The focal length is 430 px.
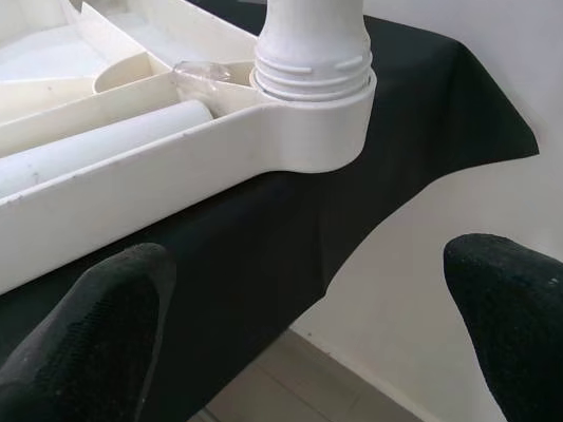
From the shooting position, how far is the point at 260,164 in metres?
0.221

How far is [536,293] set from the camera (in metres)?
0.073

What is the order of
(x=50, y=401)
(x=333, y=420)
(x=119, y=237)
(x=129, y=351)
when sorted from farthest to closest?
(x=333, y=420)
(x=119, y=237)
(x=129, y=351)
(x=50, y=401)

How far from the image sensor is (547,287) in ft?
0.236

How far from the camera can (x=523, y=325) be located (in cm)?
7.4

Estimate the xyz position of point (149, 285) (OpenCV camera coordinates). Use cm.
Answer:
(-2.6, 1.5, 8.6)

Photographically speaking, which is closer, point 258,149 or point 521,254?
point 521,254

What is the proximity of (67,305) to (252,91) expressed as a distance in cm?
15.4

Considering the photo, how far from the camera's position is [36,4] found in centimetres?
36.2

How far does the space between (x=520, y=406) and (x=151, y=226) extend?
0.164m

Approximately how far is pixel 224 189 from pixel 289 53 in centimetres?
7.3

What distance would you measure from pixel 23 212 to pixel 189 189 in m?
0.069

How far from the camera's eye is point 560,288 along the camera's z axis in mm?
71

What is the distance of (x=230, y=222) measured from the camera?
0.217m

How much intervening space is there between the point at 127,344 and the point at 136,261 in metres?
0.018

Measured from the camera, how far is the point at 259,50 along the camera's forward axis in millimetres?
205

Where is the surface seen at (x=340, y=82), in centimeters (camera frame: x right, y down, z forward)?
(2.7, -5.9, 19.8)

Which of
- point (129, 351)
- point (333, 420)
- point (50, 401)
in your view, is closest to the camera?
point (50, 401)

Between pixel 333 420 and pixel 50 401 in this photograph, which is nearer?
pixel 50 401

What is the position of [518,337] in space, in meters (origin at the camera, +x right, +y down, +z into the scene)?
(0.042, 0.022, 0.076)

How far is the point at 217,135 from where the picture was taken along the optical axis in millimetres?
188

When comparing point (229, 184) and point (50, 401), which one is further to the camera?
point (229, 184)

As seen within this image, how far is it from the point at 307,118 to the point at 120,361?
154 millimetres
